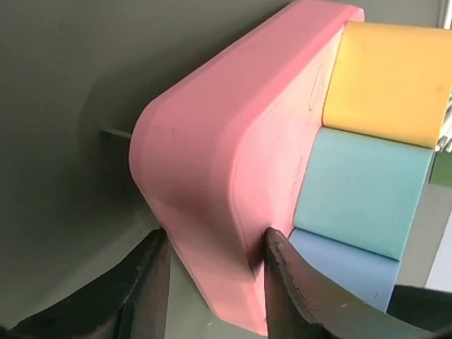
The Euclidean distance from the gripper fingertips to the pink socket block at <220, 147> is 5 centimetres.
